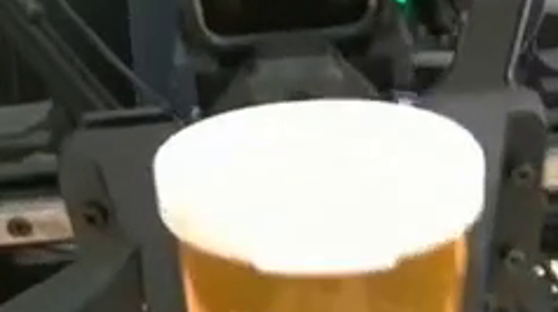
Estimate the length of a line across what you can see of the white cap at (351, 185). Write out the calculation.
Actual span ≈ 4.3 cm
Edges: (158, 197), (484, 178)
Apparent span = √((484 − 158)² + (197 − 178)²) = 327 px
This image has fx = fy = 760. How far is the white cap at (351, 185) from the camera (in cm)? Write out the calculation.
Depth = focal length × actual span ÷ apparent span = 760 × 4.3 ÷ 327 = 10.0 cm
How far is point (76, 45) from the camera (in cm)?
53.1
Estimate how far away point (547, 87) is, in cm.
19.1
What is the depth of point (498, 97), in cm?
16.4
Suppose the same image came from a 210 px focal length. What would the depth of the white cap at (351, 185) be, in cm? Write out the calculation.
Depth = focal length × actual span ÷ apparent span = 210 × 4.3 ÷ 327 = 2.8 cm
